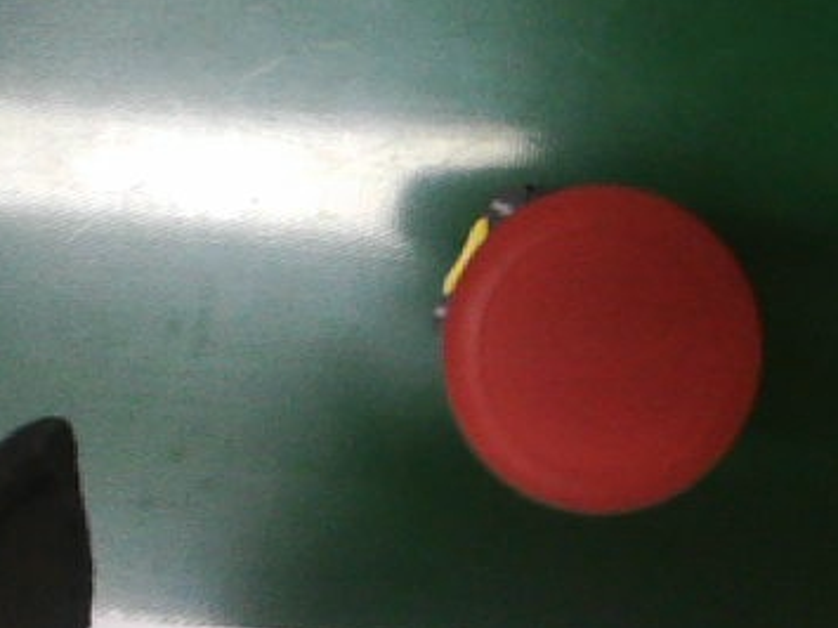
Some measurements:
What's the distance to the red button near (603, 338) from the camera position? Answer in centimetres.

14.5

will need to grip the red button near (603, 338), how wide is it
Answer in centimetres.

4.0

